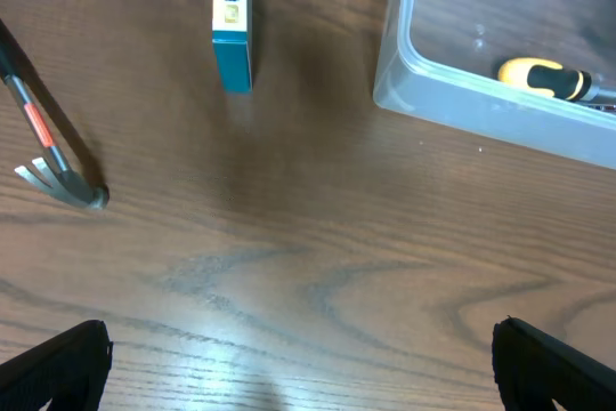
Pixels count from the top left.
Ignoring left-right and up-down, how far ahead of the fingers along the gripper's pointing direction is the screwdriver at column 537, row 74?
Close to 9.3 inches.

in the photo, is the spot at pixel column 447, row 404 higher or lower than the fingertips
In the photo, the spot at pixel column 447, row 404 appears lower than the fingertips.

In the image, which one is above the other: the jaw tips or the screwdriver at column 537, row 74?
In the image, the screwdriver at column 537, row 74 is above the jaw tips.

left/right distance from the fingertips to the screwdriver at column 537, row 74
From here, 7.1 inches to the right.

